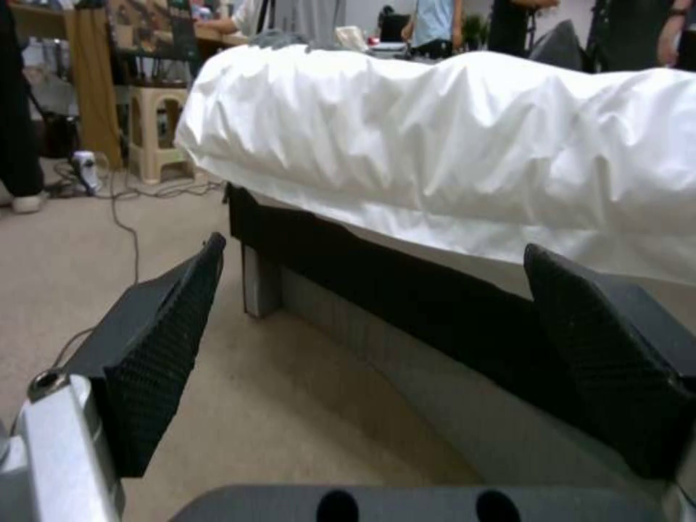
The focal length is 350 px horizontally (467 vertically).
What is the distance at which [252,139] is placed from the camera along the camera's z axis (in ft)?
2.286

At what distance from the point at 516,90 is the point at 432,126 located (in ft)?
0.370

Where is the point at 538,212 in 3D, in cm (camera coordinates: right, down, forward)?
(22.6, -4.7, 43.0)

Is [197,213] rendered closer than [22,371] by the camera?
No

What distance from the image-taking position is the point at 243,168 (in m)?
0.727

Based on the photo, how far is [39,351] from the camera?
89.5 cm

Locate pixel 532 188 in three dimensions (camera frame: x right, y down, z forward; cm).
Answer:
(21.9, -7.0, 43.1)

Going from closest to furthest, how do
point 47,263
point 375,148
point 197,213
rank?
1. point 375,148
2. point 47,263
3. point 197,213

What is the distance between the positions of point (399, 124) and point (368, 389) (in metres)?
0.488

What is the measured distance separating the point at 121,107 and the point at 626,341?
2.872 m

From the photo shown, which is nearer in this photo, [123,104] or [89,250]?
[89,250]

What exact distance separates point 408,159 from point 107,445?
0.503m

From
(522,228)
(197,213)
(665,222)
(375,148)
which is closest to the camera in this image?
(665,222)

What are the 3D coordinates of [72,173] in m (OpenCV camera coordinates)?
(-1.554, -0.382, 1.961)

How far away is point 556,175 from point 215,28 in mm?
2937

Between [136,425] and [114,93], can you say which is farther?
[114,93]

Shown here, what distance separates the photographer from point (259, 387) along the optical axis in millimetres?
833

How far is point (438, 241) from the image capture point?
510mm

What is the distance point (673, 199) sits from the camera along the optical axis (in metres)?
0.354

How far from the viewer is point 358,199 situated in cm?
59.2

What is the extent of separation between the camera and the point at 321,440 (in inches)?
28.38

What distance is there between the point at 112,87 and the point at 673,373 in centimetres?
282.2

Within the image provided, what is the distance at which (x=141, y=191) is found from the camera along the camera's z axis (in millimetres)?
2039
